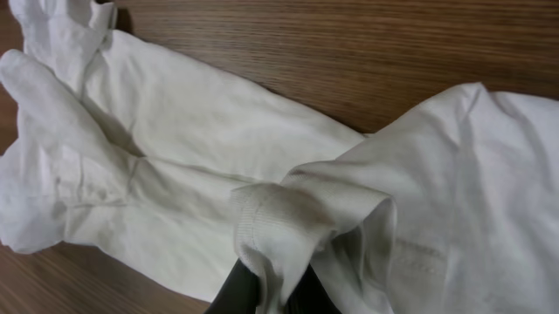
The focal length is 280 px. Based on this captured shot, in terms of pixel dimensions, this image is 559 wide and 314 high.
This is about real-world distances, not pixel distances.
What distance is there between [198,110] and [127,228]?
11.5cm

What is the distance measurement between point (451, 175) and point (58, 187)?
0.997 feet

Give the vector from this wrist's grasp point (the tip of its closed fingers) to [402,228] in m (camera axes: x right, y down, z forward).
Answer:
(0.069, 0.005, 0.060)

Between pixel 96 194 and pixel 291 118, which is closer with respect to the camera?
pixel 291 118

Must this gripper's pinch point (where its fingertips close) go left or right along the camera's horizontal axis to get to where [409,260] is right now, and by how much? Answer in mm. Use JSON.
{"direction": "right", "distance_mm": 74}

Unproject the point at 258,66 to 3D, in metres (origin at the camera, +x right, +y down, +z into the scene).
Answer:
(-0.013, -0.063, 0.200)

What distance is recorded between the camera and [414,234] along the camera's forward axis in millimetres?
154

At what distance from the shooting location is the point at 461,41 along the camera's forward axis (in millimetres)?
151

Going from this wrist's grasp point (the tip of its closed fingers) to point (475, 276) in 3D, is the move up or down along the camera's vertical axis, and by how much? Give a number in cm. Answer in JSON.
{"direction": "down", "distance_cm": 2.9}

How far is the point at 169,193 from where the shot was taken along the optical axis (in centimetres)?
21.3

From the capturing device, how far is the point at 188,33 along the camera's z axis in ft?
0.73

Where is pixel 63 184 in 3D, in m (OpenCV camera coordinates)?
(-0.187, 0.025, 0.246)

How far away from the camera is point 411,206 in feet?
0.49

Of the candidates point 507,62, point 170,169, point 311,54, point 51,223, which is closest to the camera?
point 507,62

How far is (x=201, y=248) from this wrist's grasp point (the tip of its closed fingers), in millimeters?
129

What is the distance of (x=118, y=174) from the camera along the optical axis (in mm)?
216

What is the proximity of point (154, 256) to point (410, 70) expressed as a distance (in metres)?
0.23

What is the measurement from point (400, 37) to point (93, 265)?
34.1cm

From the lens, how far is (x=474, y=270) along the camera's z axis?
0.487ft

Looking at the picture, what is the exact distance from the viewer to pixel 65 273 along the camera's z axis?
308 millimetres

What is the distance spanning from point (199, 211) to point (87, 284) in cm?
19.2

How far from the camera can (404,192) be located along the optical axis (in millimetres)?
149

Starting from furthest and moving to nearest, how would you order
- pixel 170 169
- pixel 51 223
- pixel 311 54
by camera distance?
pixel 51 223
pixel 170 169
pixel 311 54

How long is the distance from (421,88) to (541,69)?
0.174ft

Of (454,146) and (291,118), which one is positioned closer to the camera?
(454,146)

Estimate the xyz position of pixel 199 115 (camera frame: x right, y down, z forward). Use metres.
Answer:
(-0.057, -0.030, 0.210)

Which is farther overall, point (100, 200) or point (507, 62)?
point (100, 200)
